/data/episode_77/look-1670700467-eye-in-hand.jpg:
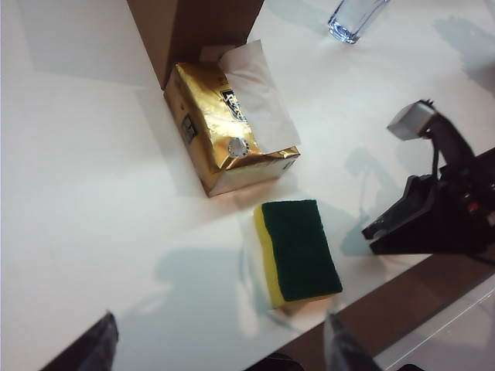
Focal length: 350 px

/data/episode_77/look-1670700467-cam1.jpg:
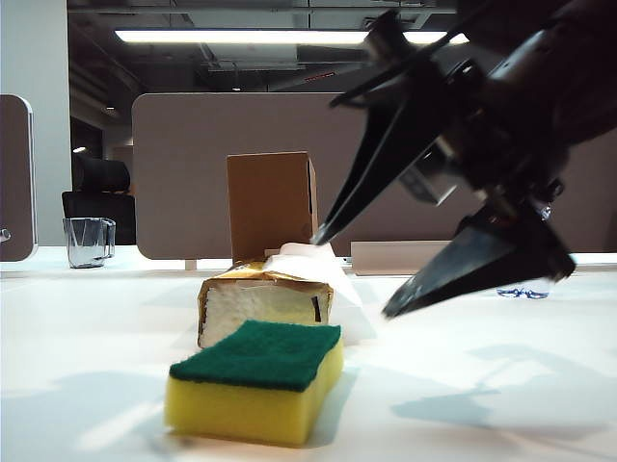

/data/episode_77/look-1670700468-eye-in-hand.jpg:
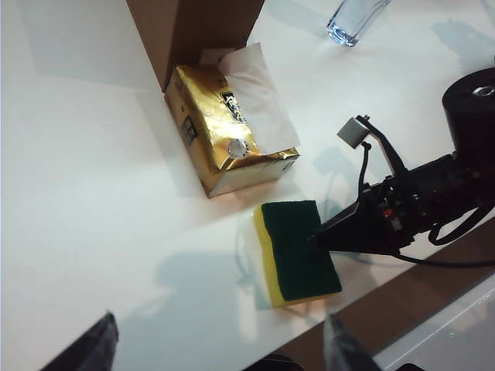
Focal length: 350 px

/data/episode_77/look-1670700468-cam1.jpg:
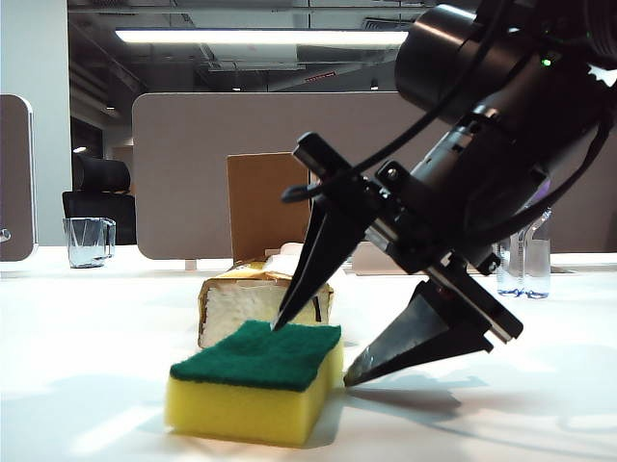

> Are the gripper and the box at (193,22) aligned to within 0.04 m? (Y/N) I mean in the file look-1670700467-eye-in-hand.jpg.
N.
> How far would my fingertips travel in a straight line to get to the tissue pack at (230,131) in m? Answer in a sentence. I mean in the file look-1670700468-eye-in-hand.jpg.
The straight-line distance between the gripper tips and the tissue pack at (230,131) is 0.276 m.
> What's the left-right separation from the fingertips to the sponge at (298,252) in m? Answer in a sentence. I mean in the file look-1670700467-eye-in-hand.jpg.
Lining my fingers up with the sponge at (298,252) takes a sideways move of 0.052 m right.
